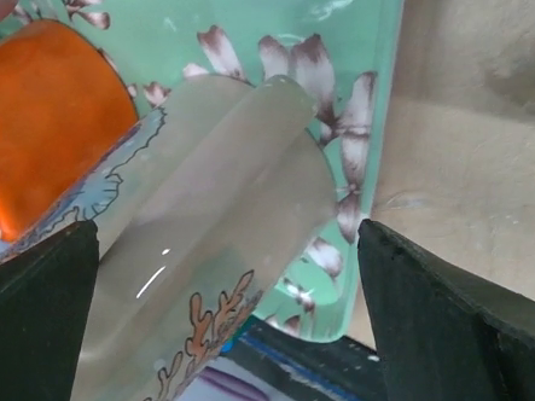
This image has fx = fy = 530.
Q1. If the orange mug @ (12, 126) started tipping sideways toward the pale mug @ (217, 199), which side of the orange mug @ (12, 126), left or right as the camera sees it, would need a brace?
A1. right

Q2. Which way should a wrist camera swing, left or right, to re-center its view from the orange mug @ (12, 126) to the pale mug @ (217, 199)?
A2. right

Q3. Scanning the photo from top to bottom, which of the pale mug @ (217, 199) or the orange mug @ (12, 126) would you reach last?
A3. the pale mug

